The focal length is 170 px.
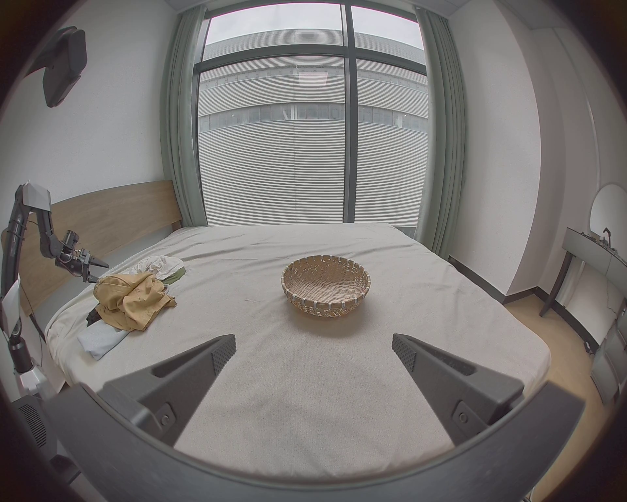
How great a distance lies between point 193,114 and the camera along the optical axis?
108.3 centimetres

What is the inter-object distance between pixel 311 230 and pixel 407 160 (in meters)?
1.08

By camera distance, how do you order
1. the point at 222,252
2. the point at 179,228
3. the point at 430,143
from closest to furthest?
the point at 222,252 < the point at 430,143 < the point at 179,228

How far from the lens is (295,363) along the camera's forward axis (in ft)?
1.08

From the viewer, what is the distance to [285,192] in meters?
1.48

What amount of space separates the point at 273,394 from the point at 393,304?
41.8 cm

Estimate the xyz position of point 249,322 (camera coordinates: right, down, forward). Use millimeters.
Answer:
(-180, 199, 443)

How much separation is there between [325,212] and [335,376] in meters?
1.42

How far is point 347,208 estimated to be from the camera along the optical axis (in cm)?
144.4

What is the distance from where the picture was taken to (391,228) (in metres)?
1.31

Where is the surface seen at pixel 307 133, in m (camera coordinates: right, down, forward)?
(-0.052, -1.031, 1.294)

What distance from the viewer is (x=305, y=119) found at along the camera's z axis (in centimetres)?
124.5

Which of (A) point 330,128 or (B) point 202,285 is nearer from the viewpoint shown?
(B) point 202,285

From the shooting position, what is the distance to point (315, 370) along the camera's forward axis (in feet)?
1.03

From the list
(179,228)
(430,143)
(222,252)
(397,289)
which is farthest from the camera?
(179,228)

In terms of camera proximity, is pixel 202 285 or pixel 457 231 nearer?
pixel 202 285

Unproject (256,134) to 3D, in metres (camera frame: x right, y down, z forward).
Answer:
(-0.497, -1.026, 1.268)

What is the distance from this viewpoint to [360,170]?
132.5cm

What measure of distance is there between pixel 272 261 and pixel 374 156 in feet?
3.99

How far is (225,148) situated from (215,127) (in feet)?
0.81

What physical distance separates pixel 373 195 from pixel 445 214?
73.9 centimetres

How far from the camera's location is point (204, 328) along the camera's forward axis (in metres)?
0.41

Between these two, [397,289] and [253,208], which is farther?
[253,208]
